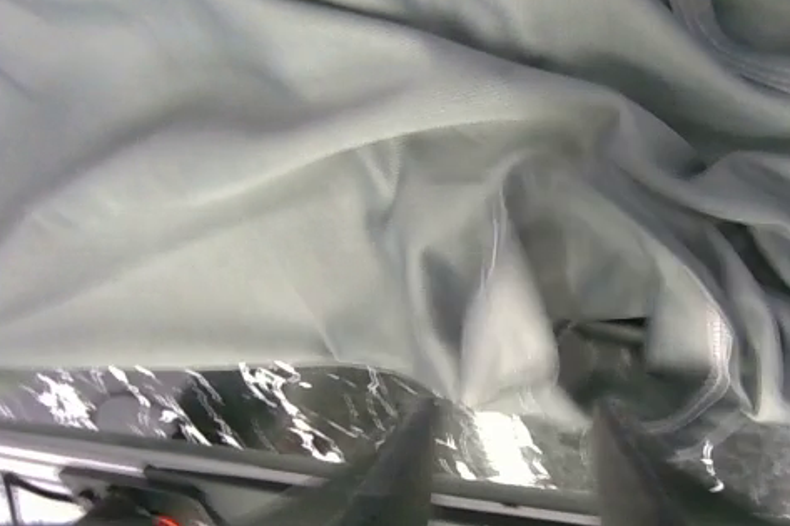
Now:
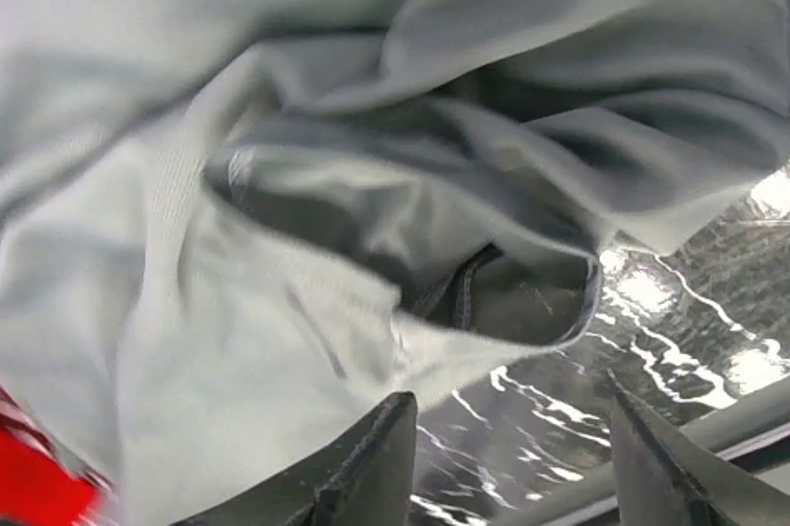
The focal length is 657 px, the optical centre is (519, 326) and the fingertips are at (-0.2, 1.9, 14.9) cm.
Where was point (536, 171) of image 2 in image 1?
[758, 336]
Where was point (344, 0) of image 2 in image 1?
[704, 111]
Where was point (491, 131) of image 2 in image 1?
[746, 286]
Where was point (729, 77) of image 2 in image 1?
out of view
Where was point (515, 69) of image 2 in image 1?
[770, 244]
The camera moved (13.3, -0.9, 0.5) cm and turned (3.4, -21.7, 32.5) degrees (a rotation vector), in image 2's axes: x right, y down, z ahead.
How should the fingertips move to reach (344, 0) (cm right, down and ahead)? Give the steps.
In image 1: (704, 111)
Lens distortion: small
With the camera's turn undone = (704, 111) rotated by (-3.4, 21.7, -32.5) degrees = (828, -26)
Shift in x = 828 - 344 = 484 px
Pixels from centre = 828 - 519 = 309 px
Depth = (focal length * move right - pixels from centre * move ahead) / shift = (657 * 13.3 - 309 * 0.5) / 484 = (8738.1 - 154.5) / 484 = 8583.6 / 484 = 17.7 cm
Right of the camera = (x - centre x) * depth / focal length = (344 - 519) * 17.7 / 657 = -4.7 cm
Down from the camera = (y - centre y) * depth / focal length = (0 - 326) * 17.7 / 657 = -8.8 cm
Offset = (right, down, depth) - fingertips = (-4.7, -8.8, 17.7) - (-0.2, 1.9, 14.9) = (-4.5, -10.7, 2.8) cm
If I closed now, would that point be between the fingertips? no
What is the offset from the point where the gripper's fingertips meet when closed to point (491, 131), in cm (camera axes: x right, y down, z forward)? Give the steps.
In image 1: (746, 286)
Lens distortion: small
With the camera's turn undone = (746, 286) rotated by (-3.4, 21.7, -32.5) degrees = (1000, 99)
Shift in x = 1000 - 491 = 509 px
Pixels from centre = 1000 - 519 = 481 px
Depth = (focal length * move right - pixels from centre * move ahead) / shift = (657 * 13.3 - 481 * 0.5) / 509 = (8738.1 - 240.5) / 509 = 8497.6 / 509 = 16.7 cm
Right of the camera = (x - centre x) * depth / focal length = (491 - 519) * 16.7 / 657 = -0.7 cm
Down from the camera = (y - centre y) * depth / focal length = (131 - 326) * 16.7 / 657 = -5.0 cm
Offset = (right, down, depth) - fingertips = (-0.7, -5.0, 16.7) - (-0.2, 1.9, 14.9) = (-0.5, -6.9, 1.8) cm
If I closed now, would that point be between the fingertips? no
